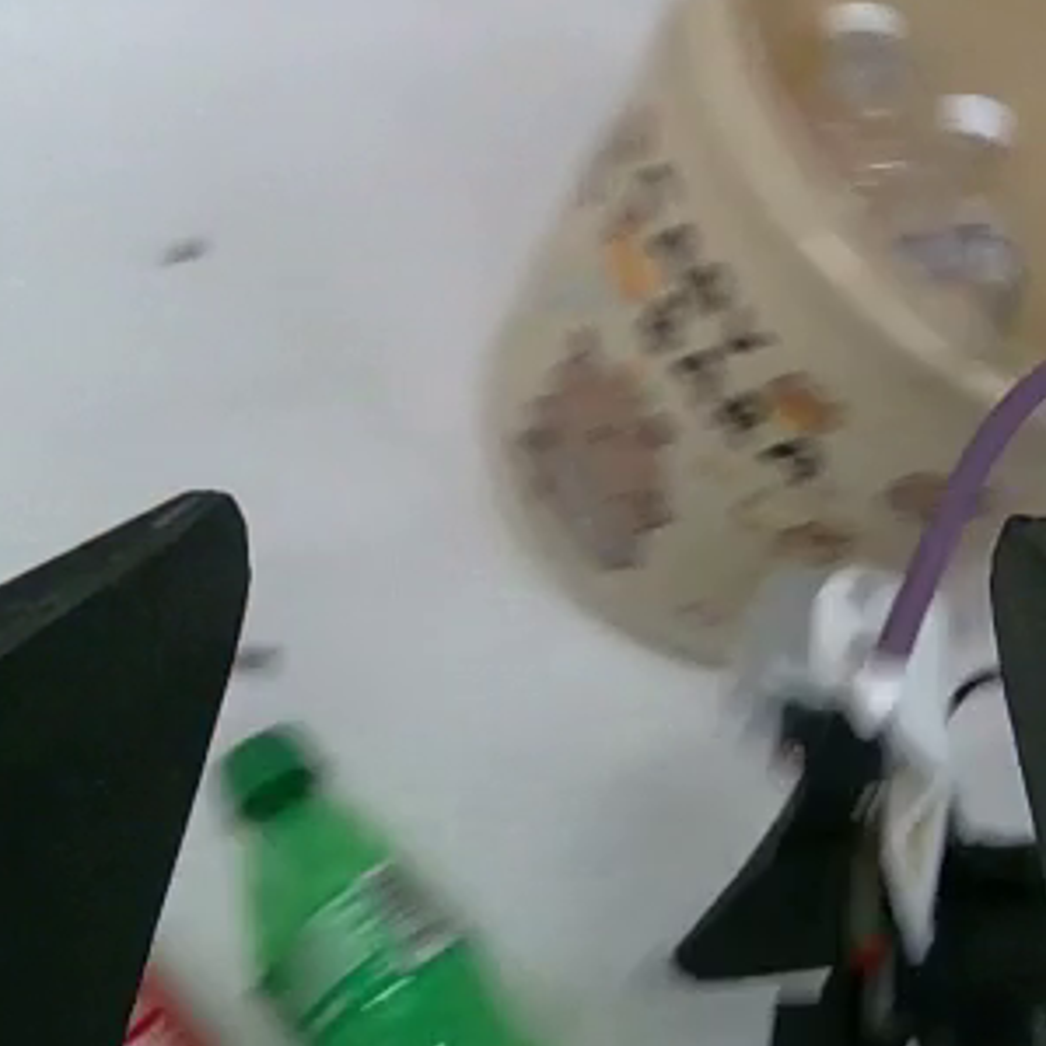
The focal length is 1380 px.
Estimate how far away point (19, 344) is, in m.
0.49
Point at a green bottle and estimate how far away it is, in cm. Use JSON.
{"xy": [376, 977], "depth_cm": 38.0}
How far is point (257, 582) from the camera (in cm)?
48.2
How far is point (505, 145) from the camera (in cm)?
63.9
